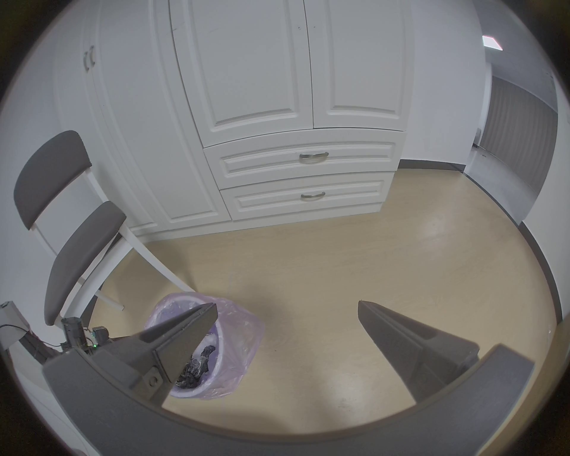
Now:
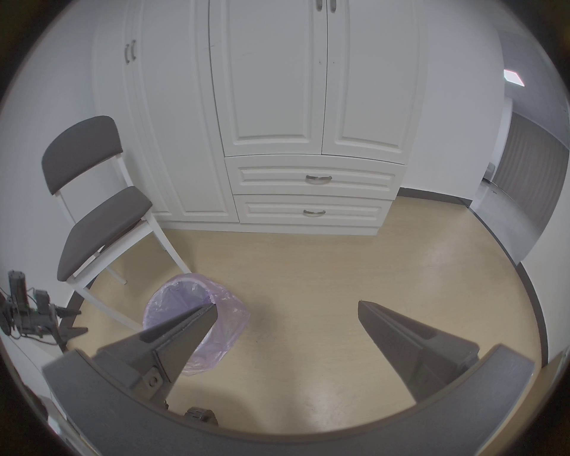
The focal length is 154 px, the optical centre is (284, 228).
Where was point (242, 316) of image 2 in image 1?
[255, 329]
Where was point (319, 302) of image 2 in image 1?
[335, 294]
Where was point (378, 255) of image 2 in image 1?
[386, 232]
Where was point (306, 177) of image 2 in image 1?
[300, 157]
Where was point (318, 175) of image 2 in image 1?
[313, 152]
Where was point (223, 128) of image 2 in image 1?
[196, 115]
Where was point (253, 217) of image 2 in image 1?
[246, 212]
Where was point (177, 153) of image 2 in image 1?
[150, 154]
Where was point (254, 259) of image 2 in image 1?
[255, 258]
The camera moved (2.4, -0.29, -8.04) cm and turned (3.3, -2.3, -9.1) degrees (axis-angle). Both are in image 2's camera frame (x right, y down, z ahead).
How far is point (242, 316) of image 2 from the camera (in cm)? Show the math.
In image 1: (255, 329)
Lens distortion: too large to triangulate
Depth by eye: about 41.2 cm
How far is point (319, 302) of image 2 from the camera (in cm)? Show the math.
In image 1: (335, 294)
Lens distortion: too large to triangulate
Depth by eye: about 57.5 cm
